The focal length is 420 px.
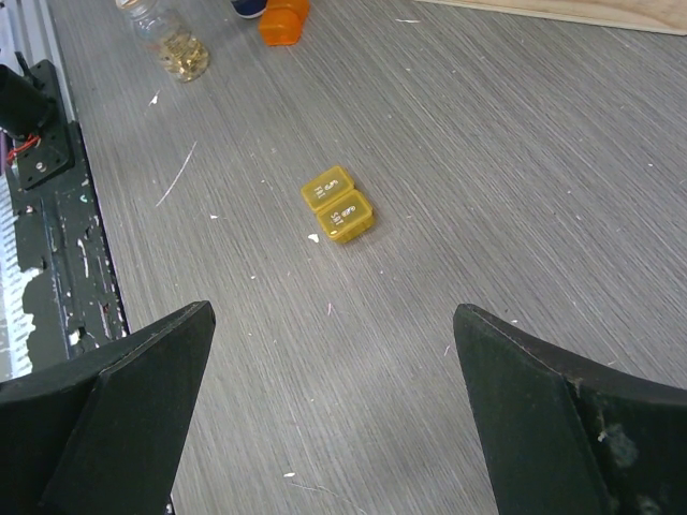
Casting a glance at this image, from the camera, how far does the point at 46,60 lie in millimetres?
556

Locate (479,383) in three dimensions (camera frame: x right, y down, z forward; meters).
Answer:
(0.042, 0.036, 0.124)

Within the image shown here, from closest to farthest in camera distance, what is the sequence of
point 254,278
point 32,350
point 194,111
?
point 254,278 → point 32,350 → point 194,111

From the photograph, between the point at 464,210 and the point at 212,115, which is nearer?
the point at 464,210

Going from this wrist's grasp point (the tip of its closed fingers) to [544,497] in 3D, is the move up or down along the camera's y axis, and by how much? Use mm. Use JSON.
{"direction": "down", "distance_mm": 30}

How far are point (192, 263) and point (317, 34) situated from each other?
0.891 feet

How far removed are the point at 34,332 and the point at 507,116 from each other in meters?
0.483

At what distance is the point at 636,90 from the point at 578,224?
12.3 cm

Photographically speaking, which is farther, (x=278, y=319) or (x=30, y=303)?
(x=30, y=303)

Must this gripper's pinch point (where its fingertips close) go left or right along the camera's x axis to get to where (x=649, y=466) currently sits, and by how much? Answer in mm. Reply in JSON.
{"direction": "right", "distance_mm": 45}

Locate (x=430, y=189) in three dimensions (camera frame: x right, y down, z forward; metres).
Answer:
(0.076, -0.060, 0.345)

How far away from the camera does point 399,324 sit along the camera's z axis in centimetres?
31.5

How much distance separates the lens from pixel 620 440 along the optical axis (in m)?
0.062

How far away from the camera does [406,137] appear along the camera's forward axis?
1.210ft

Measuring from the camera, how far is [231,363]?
1.126 ft

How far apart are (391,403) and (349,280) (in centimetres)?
9.9

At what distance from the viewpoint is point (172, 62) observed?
45.3 centimetres

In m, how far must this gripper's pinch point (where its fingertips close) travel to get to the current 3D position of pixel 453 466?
0.187

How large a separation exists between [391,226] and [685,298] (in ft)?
0.665

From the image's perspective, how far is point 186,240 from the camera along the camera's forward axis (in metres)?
0.399

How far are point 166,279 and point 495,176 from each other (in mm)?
301

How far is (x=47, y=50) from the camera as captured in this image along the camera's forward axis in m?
0.578

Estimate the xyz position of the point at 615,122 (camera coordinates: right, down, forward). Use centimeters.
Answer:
(21.4, -10.7, 32.1)

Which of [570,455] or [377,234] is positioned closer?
[570,455]

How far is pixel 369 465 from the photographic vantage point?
289 millimetres

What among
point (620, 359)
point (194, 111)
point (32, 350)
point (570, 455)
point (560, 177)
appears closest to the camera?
point (570, 455)

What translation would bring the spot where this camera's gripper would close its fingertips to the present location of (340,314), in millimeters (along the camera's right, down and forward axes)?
(5, 23, 182)
